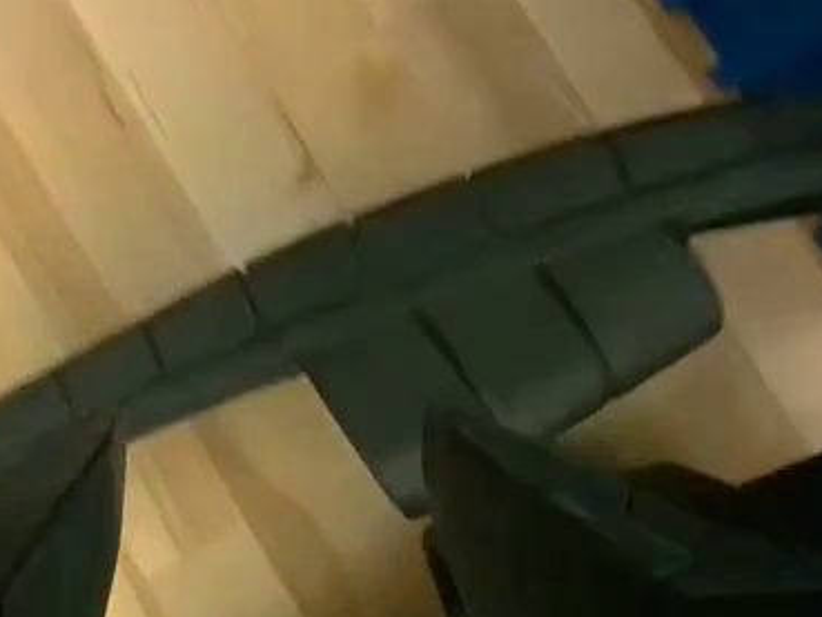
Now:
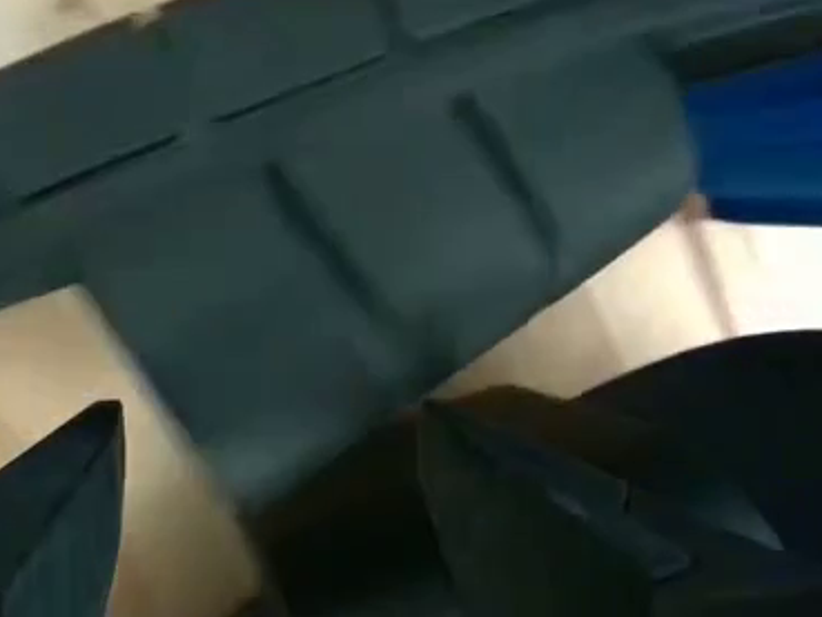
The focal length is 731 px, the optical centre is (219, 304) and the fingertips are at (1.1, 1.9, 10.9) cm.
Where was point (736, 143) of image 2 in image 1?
out of view
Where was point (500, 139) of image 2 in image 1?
[564, 291]
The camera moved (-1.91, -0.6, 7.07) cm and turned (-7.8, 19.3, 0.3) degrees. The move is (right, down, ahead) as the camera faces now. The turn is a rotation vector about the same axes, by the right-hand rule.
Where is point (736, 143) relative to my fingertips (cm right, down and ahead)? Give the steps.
Match in image 1: out of view, so can't triangulate
Estimated depth ≈ 19.6 cm
Right of the camera ≈ 14.1 cm
Down from the camera ≈ -4.4 cm
From the fingertips = (right, down, depth) - fingertips = (14.1, -4.4, 19.6) - (1.1, 1.9, 10.9) = (13.0, -6.3, 8.7) cm
Between the fingers? no
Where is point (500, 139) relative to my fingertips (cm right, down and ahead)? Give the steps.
Match in image 1: (564, 291)
Lens distortion: small
Without the rotation = (564, 291) rotated by (7.8, -19.3, -0.3) degrees = (297, 194)
Shift in x = 297 - 500 = -203 px
Pixels from centre = 297 - 219 = 78 px
Depth = (focal length * move right - pixels from centre * move ahead) / shift = (731 * (-1.91) - 78 * 7.07) / (-203) = (-1396.21 - 551.46) / (-203) = -1947.67 / (-203) = 9.6 cm
Right of the camera = (x - centre x) * depth / focal length = (500 - 219) * 9.6 / 731 = 3.7 cm
Down from the camera = (y - centre y) * depth / focal length = (139 - 304) * 9.6 / 731 = -2.2 cm
From the fingertips = (right, down, depth) - fingertips = (3.7, -2.2, 9.6) - (1.1, 1.9, 10.9) = (2.6, -4.1, -1.3) cm
Between the fingers? no
